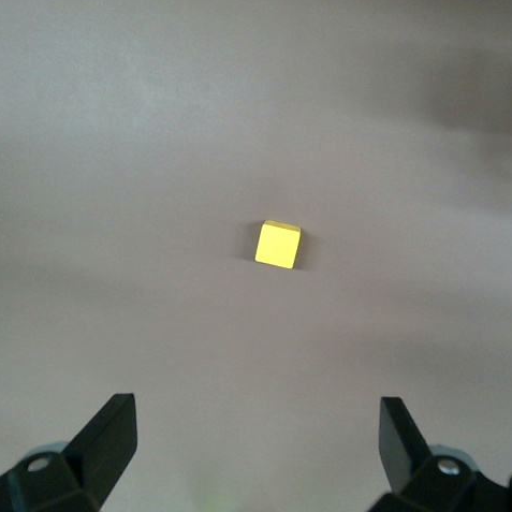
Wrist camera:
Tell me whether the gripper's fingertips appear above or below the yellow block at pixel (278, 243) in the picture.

below

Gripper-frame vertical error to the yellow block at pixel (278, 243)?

3.4 cm up

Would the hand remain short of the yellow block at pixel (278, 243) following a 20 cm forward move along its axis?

yes

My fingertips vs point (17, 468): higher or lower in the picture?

higher

